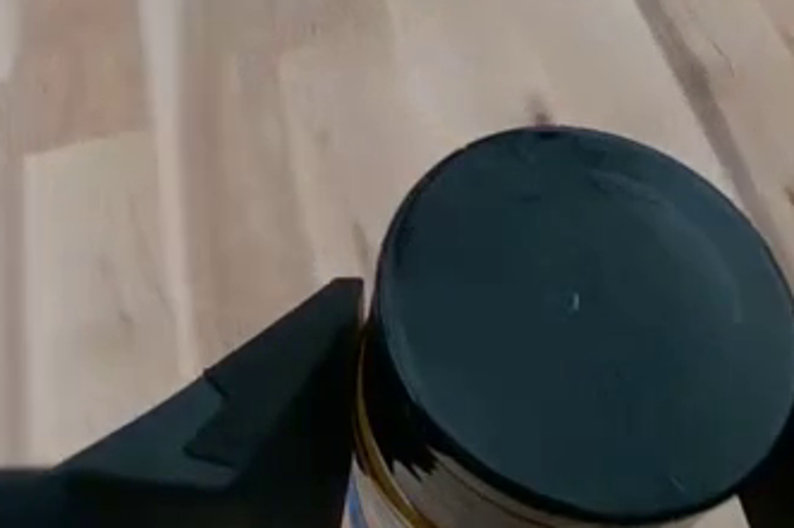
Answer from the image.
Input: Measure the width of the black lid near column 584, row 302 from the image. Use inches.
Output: 1.6
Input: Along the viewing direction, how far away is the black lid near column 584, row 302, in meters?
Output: 0.076
